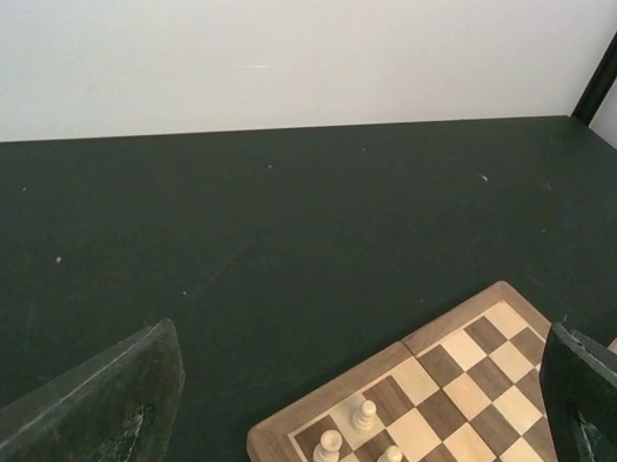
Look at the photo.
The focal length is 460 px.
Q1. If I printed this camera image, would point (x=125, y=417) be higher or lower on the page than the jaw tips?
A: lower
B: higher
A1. A: lower

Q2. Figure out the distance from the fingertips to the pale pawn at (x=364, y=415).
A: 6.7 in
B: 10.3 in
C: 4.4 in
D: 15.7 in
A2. B: 10.3 in

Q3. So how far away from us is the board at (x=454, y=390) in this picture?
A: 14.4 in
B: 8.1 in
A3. A: 14.4 in

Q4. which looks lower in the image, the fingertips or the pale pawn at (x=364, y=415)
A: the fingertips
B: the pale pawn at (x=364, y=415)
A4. B: the pale pawn at (x=364, y=415)

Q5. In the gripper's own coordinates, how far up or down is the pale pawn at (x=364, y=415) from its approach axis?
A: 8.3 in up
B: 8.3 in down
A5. B: 8.3 in down

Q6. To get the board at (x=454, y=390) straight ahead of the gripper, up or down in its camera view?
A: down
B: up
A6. A: down

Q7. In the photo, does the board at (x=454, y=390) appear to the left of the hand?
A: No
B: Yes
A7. A: No

